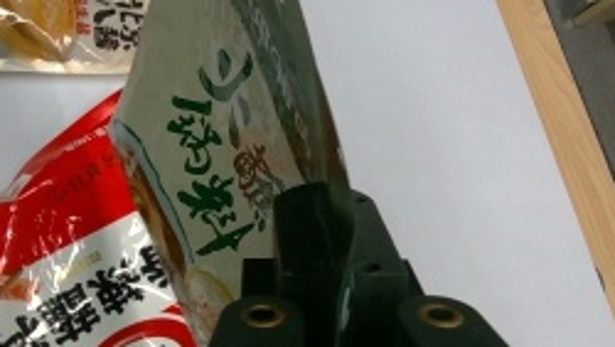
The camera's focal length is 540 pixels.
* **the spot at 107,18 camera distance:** 33 centimeters
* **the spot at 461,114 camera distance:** 43 centimeters
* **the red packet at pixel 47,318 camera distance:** 27 centimeters
